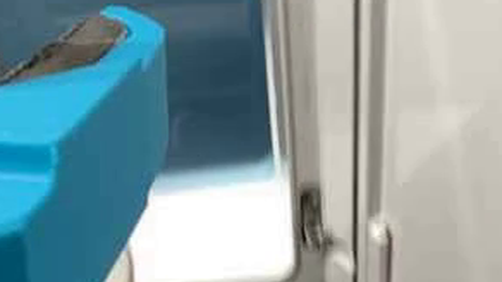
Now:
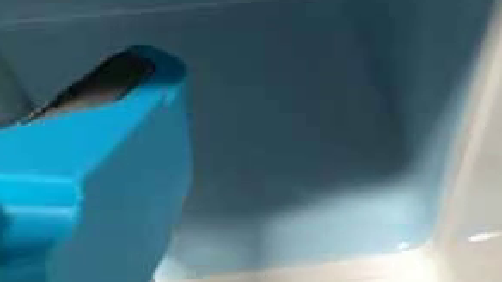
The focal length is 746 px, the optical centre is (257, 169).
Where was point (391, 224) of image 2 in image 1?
[264, 186]
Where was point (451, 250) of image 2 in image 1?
[280, 178]
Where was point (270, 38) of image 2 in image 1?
[220, 119]
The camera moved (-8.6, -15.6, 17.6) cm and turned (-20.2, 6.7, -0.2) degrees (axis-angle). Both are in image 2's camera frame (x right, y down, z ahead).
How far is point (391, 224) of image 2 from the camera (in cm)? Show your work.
In image 1: (264, 186)
Lens distortion: small
Corrected for the turn = (264, 186) rotated by (20.2, -6.7, 0.2) degrees = (174, -88)
Disparity in y = -88 - 224 = -312 px
Pixels from centre = -88 - 169 = -257 px
Depth = (focal length * move down - pixels from centre * move ahead) / disparity = (746 * (-15.6) - (-257) * 17.6) / (-312) = (-11637.6 - (-4523.2)) / (-312) = -7114.4 / (-312) = 22.8 cm
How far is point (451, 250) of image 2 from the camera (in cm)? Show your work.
In image 1: (280, 178)
Lens distortion: small
Corrected for the turn = (280, 178) rotated by (20.2, -6.7, 0.2) degrees = (191, -96)
Disparity in y = -96 - 250 = -346 px
Pixels from centre = -96 - 169 = -265 px
Depth = (focal length * move down - pixels from centre * move ahead) / disparity = (746 * (-15.6) - (-265) * 17.6) / (-346) = (-11637.6 - (-4664)) / (-346) = -6973.6 / (-346) = 20.2 cm
